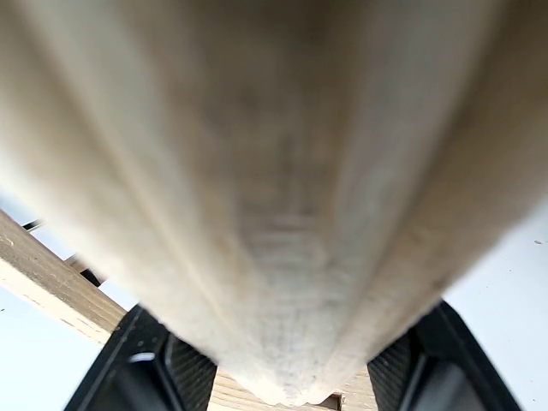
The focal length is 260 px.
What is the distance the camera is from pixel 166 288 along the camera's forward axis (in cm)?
5.4

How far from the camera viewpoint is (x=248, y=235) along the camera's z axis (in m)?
0.05

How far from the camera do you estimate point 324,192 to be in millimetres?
42

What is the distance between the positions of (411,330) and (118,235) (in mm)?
63

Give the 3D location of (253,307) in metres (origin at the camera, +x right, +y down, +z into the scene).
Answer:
(-0.006, 0.018, 0.055)

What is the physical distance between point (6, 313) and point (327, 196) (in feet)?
1.54

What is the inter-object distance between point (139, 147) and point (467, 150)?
5.1cm

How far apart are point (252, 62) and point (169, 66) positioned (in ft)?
0.04

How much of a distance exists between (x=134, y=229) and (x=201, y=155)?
20 millimetres

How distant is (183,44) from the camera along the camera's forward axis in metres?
0.04

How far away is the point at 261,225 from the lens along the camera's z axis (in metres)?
0.04

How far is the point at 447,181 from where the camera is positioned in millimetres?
42

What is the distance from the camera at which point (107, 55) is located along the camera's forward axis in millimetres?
37

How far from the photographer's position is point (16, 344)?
0.28 metres

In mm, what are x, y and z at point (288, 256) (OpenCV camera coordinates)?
(1, 6, 47)

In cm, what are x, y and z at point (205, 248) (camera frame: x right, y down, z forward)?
(-1.5, 0.5, 4.8)

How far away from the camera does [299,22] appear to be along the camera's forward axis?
0.04 metres
